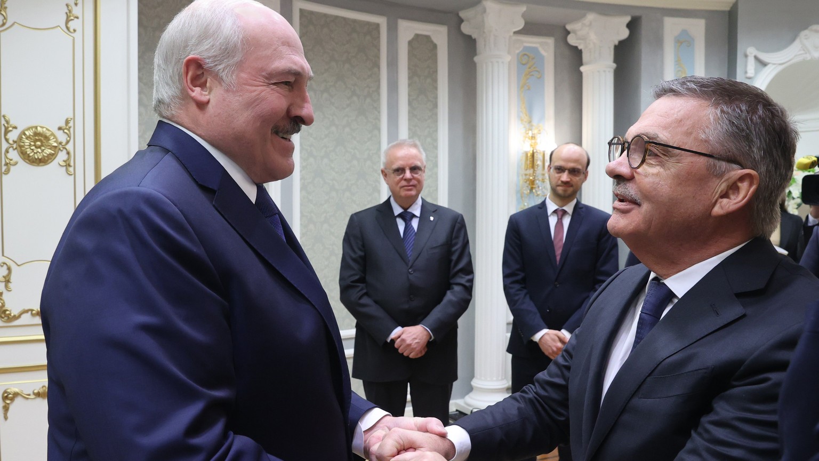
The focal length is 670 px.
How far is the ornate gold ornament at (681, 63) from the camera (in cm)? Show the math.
Endpoints: (683, 38), (683, 77)
Actual size ≈ 35.9 cm
Size in pixels = 77 - 38 = 39 px
Depth = focal length · actual size / size in pixels = 670 · 35.9 / 39 = 616.7 cm
